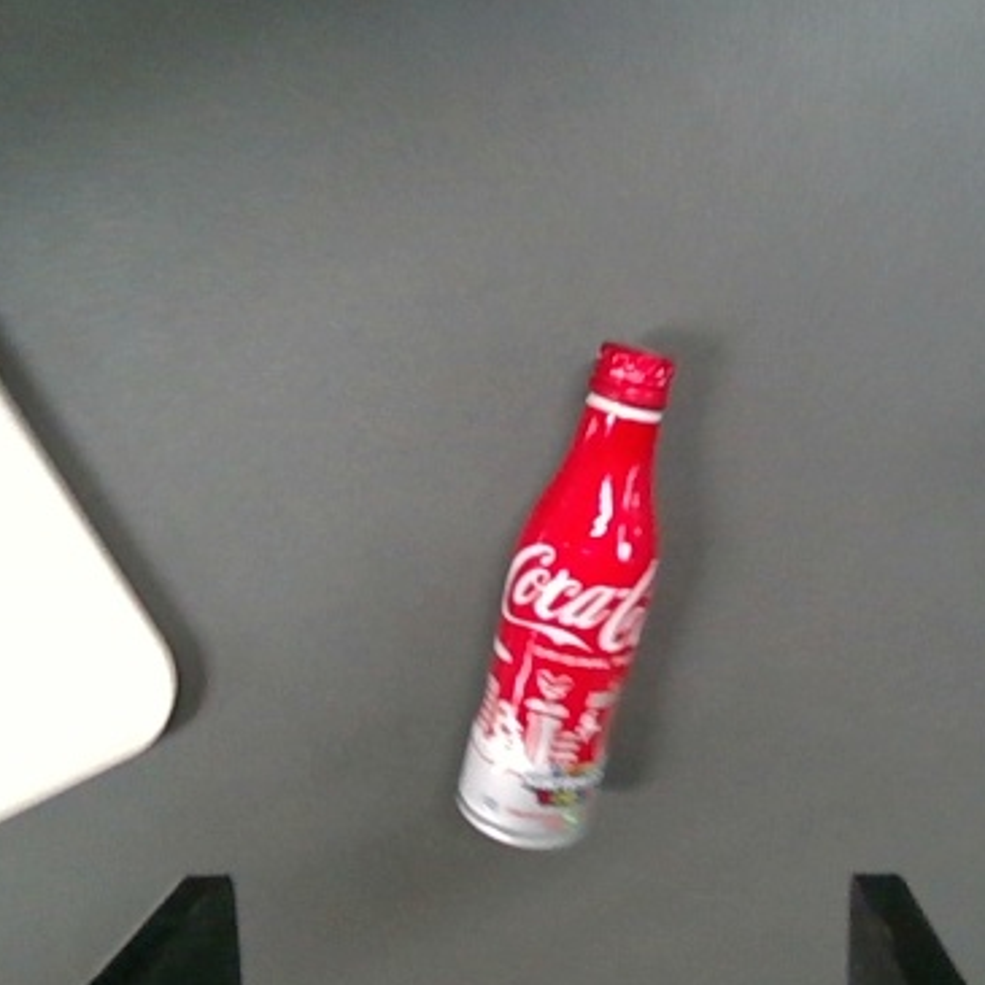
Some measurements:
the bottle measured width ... 5.0 cm.
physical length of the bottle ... 18.6 cm.
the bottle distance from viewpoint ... 35.1 cm.
